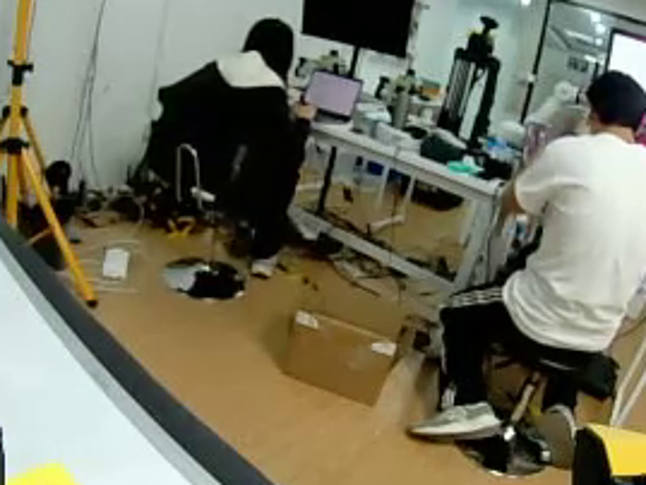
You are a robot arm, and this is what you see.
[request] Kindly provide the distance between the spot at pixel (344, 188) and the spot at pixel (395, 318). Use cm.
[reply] My estimate is 190.3 centimeters.
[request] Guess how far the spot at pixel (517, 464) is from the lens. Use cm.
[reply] Close to 148.4 centimeters.
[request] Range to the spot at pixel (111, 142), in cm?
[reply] Around 269.4 centimeters.
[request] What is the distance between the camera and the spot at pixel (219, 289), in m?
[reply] It's roughly 2.106 meters from the lens.
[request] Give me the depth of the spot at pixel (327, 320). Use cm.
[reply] It's roughly 161.6 centimeters from the lens.
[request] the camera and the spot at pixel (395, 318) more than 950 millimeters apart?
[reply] yes
